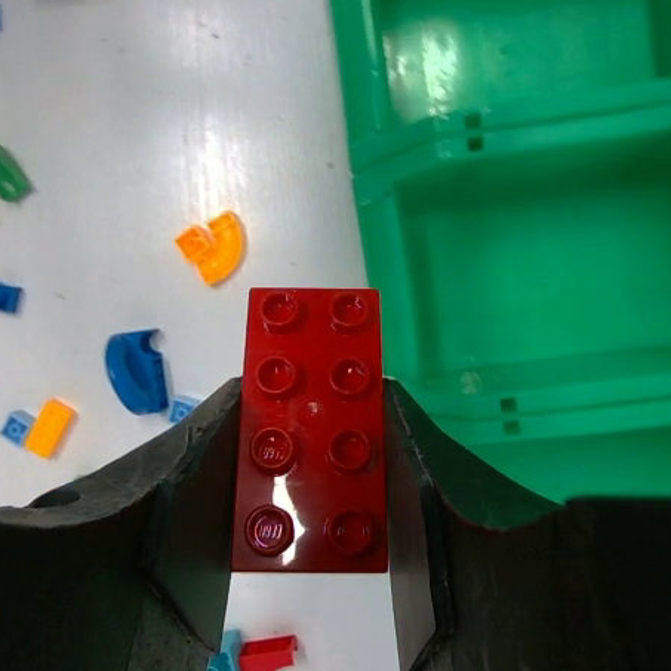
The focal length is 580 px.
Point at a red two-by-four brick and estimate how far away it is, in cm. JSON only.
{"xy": [311, 455], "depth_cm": 12.4}
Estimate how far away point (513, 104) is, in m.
0.24
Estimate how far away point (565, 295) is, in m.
0.32
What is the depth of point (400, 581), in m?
0.09
